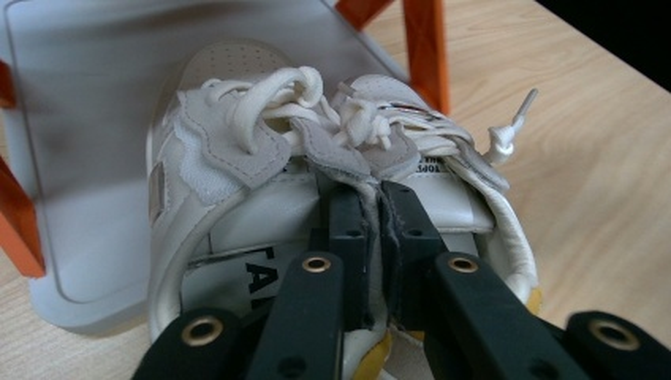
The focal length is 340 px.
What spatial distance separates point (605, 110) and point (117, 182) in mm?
360

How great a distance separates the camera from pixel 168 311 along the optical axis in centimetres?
8.2

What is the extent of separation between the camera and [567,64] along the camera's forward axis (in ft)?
1.030

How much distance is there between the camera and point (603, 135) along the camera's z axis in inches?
10.44

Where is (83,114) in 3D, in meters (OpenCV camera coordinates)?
(-0.148, -0.044, 0.199)

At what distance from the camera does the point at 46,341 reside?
0.469 feet

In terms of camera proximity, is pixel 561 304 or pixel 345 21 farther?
pixel 345 21

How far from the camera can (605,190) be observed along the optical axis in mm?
233

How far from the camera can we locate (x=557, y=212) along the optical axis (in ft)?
0.711

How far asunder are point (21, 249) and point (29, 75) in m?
0.133

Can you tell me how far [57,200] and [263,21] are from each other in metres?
0.191

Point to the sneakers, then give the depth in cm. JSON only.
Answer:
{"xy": [239, 159], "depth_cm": 9.2}

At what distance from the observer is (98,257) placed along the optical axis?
15.6 centimetres

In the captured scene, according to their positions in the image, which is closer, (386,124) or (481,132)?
(386,124)

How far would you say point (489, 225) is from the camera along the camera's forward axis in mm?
113

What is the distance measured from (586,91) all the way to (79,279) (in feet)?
1.250

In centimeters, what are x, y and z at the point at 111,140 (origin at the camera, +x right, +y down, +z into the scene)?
(-12.7, -2.8, 19.3)

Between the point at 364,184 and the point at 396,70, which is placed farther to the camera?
the point at 396,70
